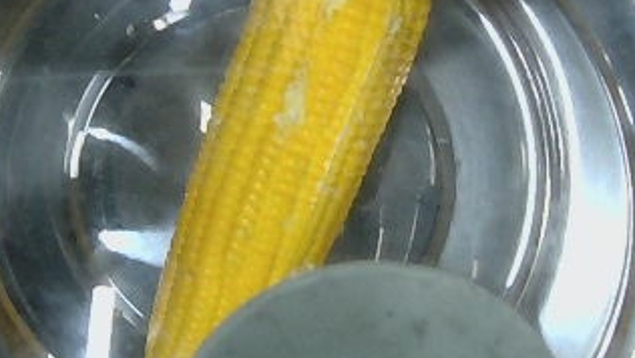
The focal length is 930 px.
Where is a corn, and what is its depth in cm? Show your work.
Pixel: (316, 75)
Edges: (197, 163), (344, 216)
Apparent size = sqrt((344 - 197)^2 + (216 - 163)^2) = 156 px
True size: about 4.7 cm
Distance from the camera = focal length * true size / apparent size = 930 * 4.7 / 156 = 28.0 cm
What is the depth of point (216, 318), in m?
0.277
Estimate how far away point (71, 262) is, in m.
0.276
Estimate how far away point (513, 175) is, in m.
0.292
